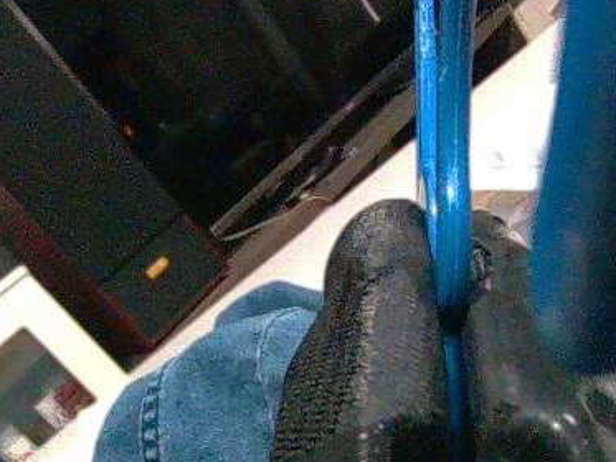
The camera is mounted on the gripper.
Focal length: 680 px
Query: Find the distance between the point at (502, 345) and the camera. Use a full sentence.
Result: The camera's distance to the point at (502, 345) comes out to 6.5 centimeters.
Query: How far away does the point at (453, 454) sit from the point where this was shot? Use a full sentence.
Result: The point at (453, 454) sits 6.6 centimeters from the camera.
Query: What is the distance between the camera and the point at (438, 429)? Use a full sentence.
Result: From the viewpoint of this photo, the point at (438, 429) is 6.2 centimeters away.
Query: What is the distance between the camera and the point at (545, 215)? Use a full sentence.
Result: In camera coordinates, the point at (545, 215) has a depth of 6.2 centimeters.
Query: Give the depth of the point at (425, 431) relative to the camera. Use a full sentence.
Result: The point at (425, 431) lies at roughly 6.1 centimeters from the camera.
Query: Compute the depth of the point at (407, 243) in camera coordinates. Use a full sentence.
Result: The estimated depth of the point at (407, 243) from the camera is 7.8 centimeters.
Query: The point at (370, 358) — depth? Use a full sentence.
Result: From where the picture was taken, the point at (370, 358) is about 6.4 centimeters away.
